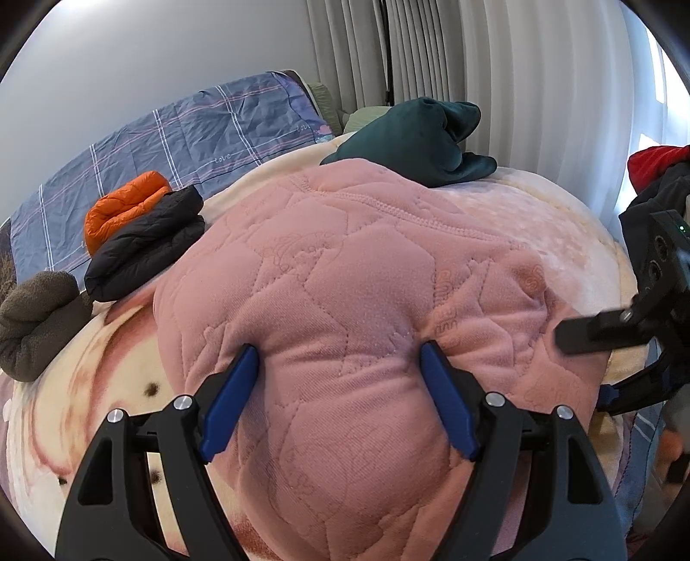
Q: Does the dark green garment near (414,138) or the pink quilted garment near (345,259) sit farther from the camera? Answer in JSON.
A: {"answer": "dark green garment"}
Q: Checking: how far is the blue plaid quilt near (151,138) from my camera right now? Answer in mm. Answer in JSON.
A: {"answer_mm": 728}
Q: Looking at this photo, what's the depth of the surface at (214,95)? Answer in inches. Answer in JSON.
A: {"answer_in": 32.8}
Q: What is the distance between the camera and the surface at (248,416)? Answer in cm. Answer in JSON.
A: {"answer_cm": 9.5}
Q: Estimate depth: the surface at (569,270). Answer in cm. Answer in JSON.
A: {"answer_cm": 18.3}
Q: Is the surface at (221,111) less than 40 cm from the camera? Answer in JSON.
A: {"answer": false}
